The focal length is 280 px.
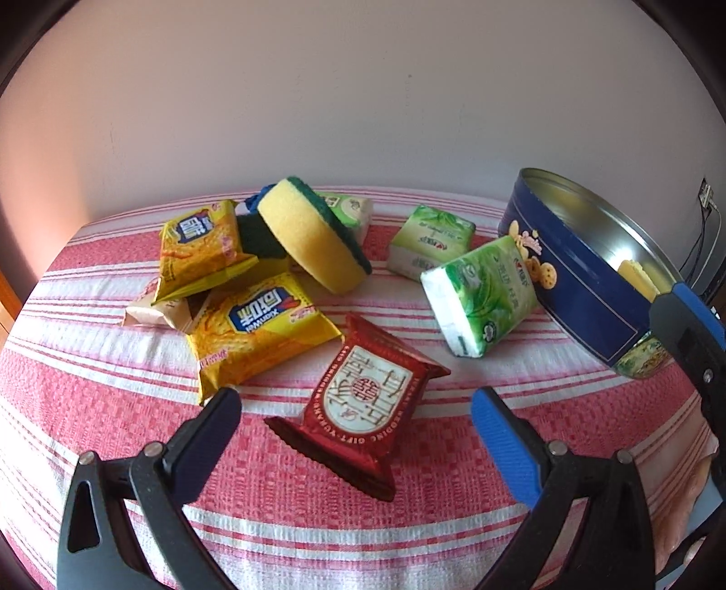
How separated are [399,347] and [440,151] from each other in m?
0.27

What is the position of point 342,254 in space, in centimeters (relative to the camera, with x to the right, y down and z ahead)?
(-0.7, -2.8, 14.0)

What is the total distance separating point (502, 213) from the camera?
294 mm

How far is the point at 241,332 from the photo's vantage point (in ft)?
0.43

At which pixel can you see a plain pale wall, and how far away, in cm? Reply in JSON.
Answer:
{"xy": [363, 91], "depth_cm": 22.2}

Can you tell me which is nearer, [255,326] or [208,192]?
[255,326]

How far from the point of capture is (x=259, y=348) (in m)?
0.13

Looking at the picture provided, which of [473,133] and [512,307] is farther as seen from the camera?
[473,133]

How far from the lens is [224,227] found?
0.15 m

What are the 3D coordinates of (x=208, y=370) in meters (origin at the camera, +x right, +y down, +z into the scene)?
(-0.071, 0.029, 0.119)

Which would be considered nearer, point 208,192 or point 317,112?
point 317,112

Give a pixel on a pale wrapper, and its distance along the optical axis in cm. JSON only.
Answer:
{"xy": [154, 311], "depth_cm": 13.0}

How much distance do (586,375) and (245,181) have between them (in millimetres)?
388

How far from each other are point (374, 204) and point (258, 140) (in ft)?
0.49

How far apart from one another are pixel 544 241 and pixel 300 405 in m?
0.20

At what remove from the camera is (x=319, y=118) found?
0.24 meters

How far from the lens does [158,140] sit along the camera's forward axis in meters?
0.22

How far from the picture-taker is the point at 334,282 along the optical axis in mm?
153

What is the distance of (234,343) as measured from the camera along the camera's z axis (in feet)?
0.42

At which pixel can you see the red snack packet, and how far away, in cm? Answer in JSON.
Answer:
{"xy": [363, 408], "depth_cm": 10.3}
